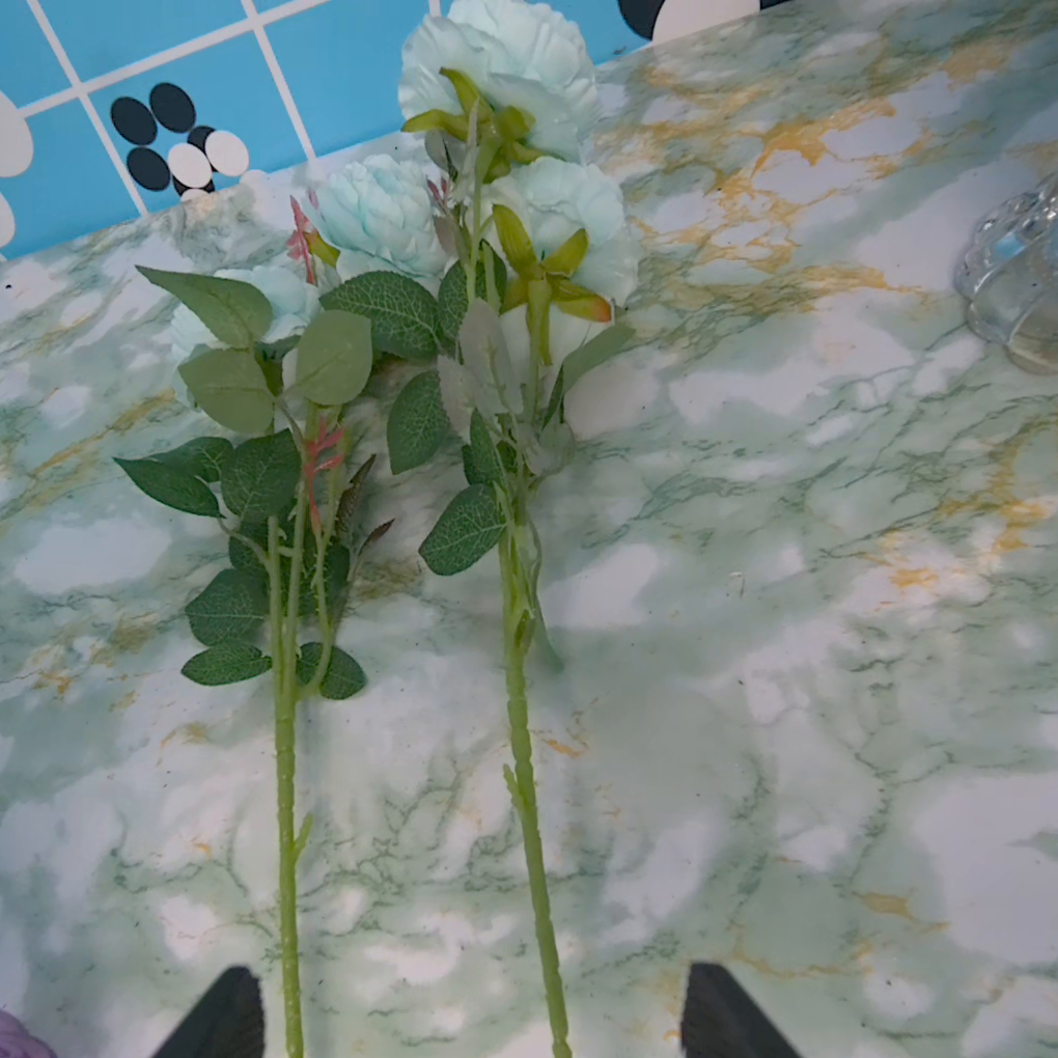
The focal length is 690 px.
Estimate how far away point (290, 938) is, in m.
0.215
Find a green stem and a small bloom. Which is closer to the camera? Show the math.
Green stem: pixel (514, 573), depth ≈ 21.8 cm
Small bloom: pixel (369, 214), depth ≈ 28.1 cm
Comparison: 21.8 < 28.1
Answer: green stem
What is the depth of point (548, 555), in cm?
26.2
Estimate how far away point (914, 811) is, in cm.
19.7
